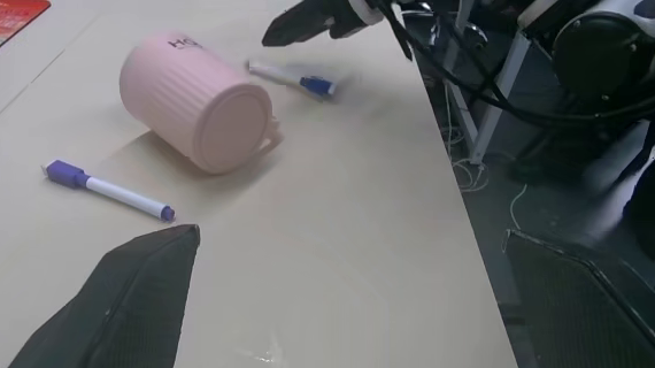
Compute the real length of the mug.
(A) 62 mm
(B) 116 mm

(B)

